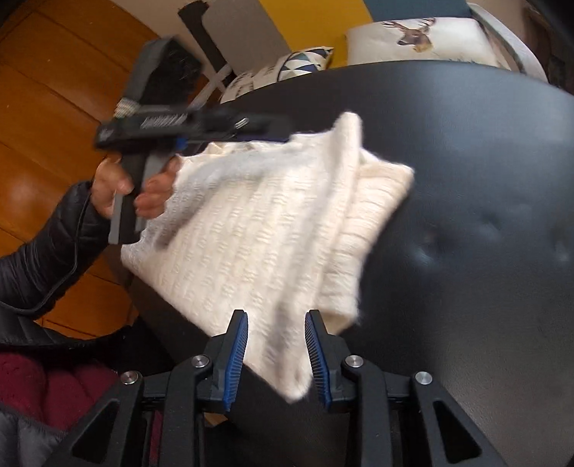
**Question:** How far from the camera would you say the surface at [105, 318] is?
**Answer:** 100.9 cm

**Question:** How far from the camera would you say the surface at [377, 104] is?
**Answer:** 22.9 cm

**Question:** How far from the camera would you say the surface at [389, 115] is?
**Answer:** 21.6 cm

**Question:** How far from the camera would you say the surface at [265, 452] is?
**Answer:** 13.5 cm

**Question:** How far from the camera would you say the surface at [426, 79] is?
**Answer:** 20.7 cm

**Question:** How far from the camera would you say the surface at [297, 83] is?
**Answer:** 33.2 cm

